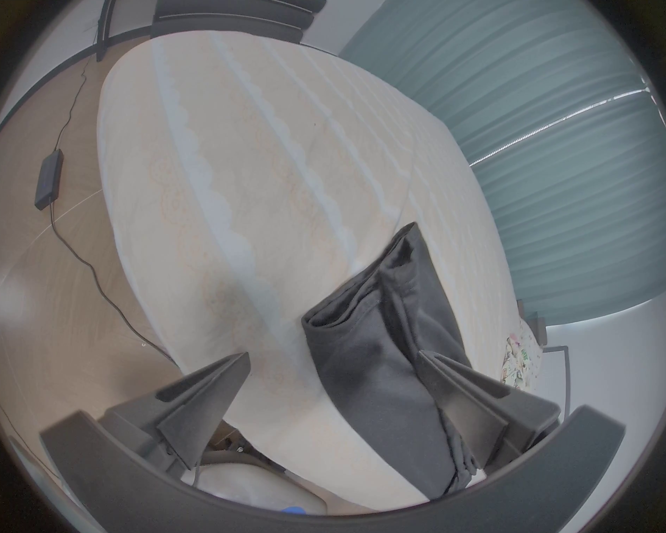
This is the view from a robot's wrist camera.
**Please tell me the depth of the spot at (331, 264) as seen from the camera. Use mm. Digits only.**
129

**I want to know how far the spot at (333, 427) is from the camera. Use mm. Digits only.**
102

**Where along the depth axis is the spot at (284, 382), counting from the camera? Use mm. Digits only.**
94

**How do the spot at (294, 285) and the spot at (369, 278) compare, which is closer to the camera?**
spot at (294, 285)

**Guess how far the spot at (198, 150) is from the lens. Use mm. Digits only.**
88

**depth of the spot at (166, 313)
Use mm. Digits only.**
72

